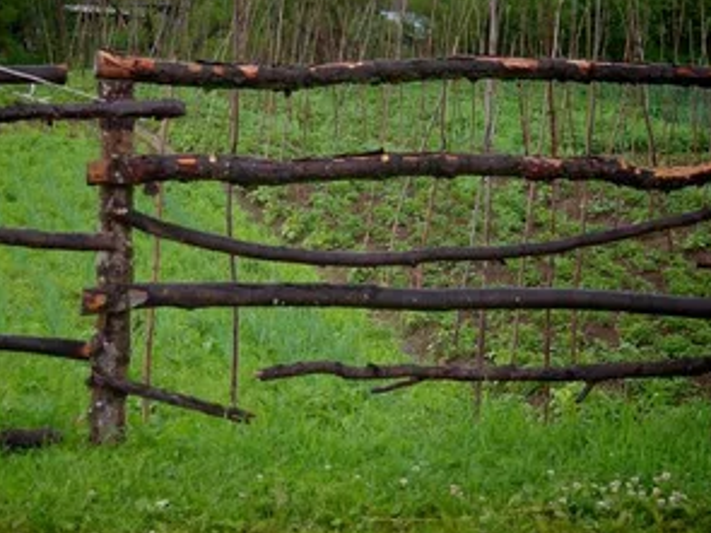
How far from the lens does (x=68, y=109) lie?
523 centimetres

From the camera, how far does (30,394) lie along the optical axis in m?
7.09

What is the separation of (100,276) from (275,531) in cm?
149

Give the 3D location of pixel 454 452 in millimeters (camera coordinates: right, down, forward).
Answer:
(446, 842, 5382)

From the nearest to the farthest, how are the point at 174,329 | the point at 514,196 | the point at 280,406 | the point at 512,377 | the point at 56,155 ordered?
the point at 512,377
the point at 280,406
the point at 174,329
the point at 514,196
the point at 56,155

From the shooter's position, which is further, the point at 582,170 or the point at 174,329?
the point at 174,329

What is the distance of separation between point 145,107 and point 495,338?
4.89m

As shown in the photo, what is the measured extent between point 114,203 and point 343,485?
161cm

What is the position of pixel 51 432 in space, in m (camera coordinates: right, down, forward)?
(-1.39, 0.76, 5.32)

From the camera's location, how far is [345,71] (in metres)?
5.32

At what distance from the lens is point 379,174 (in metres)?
5.46

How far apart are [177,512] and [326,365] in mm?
1140

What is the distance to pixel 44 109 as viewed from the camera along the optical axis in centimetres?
522

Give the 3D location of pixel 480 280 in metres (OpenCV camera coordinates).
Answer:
(1.15, 0.13, 10.89)

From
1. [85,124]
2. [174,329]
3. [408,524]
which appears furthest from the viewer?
[85,124]

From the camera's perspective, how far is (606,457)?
5.38 m

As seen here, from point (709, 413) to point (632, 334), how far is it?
3217 millimetres

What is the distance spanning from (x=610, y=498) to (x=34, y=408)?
9.65 feet

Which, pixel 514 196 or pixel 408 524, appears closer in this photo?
pixel 408 524

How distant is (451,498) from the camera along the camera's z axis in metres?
4.81

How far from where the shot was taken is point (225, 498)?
4704 millimetres

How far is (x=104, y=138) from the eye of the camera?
5.22 metres

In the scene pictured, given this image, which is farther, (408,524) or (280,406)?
(280,406)
